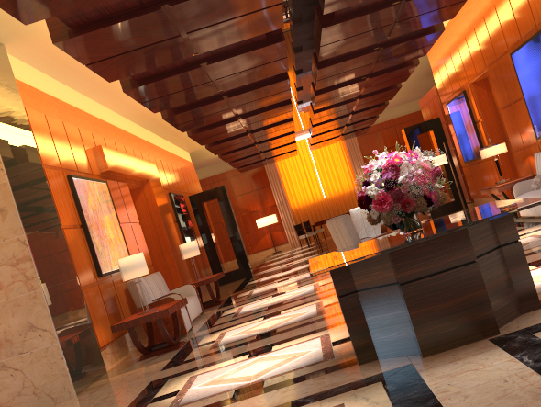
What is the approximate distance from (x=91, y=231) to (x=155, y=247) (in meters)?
5.25

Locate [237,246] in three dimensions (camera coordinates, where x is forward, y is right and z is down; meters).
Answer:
(21.31, -0.85, 1.13)

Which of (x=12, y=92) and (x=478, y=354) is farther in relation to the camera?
(x=12, y=92)

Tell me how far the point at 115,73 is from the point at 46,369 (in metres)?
3.36

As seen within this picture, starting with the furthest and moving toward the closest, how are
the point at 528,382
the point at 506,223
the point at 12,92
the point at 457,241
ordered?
the point at 12,92, the point at 506,223, the point at 457,241, the point at 528,382

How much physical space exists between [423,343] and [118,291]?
7494mm

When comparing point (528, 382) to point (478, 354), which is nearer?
point (528, 382)

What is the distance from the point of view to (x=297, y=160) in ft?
108

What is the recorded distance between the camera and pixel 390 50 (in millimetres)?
13440

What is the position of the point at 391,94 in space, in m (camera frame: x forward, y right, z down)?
(19.82, 2.97, -2.67)

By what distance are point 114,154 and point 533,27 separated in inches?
277

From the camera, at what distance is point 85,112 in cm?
1360

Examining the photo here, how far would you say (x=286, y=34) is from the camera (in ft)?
46.1

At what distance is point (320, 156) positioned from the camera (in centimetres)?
3279

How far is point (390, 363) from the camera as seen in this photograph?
5320 millimetres

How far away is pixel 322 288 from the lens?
12.0 m

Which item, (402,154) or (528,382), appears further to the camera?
(402,154)

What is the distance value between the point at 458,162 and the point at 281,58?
42.2ft

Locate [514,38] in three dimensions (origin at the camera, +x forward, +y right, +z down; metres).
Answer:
(12.68, 3.84, -2.59)

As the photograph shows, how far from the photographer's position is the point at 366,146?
32754mm

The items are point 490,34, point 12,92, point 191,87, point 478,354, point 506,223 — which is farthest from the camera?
point 490,34

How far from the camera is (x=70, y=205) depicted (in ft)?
35.6

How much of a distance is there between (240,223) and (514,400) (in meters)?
29.3
